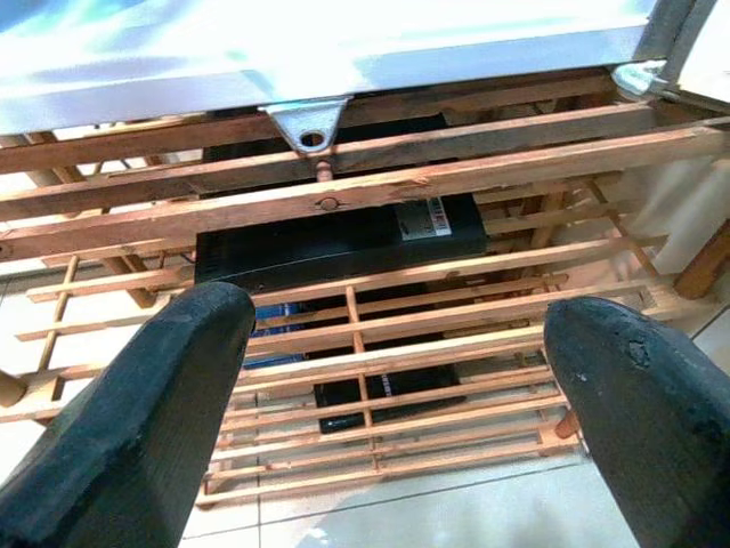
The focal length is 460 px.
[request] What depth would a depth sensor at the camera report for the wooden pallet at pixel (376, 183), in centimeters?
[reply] approx. 22.6 cm
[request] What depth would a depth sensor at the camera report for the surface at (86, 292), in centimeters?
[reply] approx. 45.6 cm
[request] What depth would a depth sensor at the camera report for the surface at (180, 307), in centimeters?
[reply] approx. 7.9 cm
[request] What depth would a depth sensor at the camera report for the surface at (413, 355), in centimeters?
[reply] approx. 39.3 cm
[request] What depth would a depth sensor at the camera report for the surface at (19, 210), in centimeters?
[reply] approx. 23.9 cm
